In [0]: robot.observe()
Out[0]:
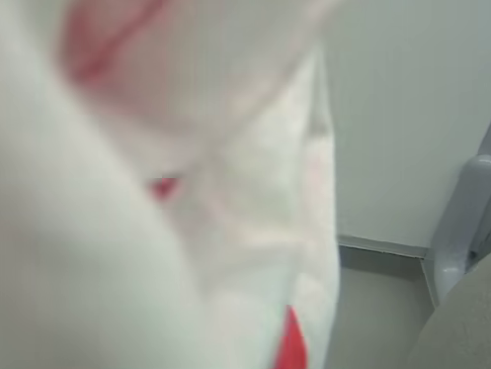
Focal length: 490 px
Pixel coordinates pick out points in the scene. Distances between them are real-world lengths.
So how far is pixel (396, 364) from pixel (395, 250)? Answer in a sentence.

distance from pixel (396, 364) to pixel (395, 250) is roughly 0.164 meters

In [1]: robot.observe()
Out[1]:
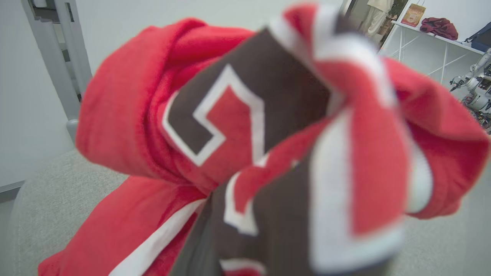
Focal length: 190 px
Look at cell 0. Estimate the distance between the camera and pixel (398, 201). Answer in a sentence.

As far as I can tell, pixel (398, 201) is 0.736 meters from the camera.

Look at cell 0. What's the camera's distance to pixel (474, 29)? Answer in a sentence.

Along the camera's viewing axis, pixel (474, 29) is 0.604 meters out.

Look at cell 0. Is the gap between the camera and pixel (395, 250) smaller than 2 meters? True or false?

true

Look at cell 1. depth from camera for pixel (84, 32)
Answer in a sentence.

Pixel (84, 32) appears at a camera distance of 0.375 meters.

